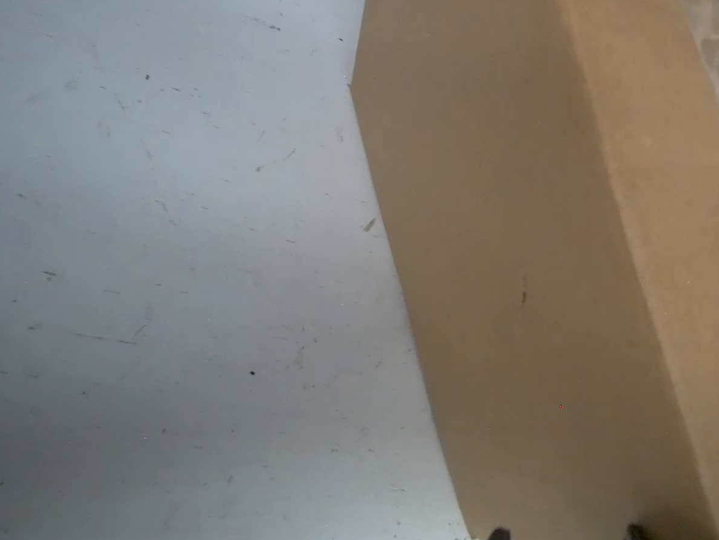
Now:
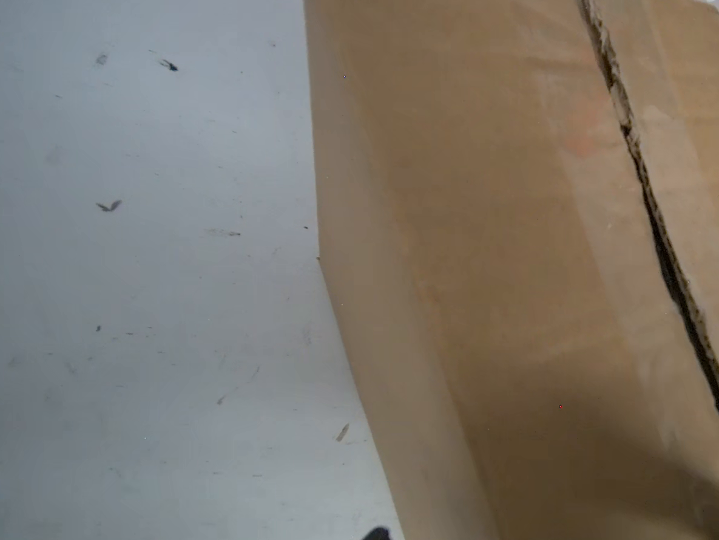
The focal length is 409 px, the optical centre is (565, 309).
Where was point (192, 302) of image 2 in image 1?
[234, 77]
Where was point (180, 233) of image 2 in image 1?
[224, 14]
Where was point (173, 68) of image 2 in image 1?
out of view
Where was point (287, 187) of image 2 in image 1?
[324, 0]
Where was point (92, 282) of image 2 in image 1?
[142, 35]
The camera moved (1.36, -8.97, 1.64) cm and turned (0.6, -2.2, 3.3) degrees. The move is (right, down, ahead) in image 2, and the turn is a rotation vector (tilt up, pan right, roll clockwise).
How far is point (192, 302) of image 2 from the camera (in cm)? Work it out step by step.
Match in image 1: (234, 77)
Lens distortion: small, but non-square pixels can throw off triangulation
Depth by eye ≈ 18.6 cm
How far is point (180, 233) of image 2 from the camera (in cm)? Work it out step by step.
Match in image 1: (224, 14)
Lens distortion: small, but non-square pixels can throw off triangulation
Depth by eye ≈ 19.1 cm
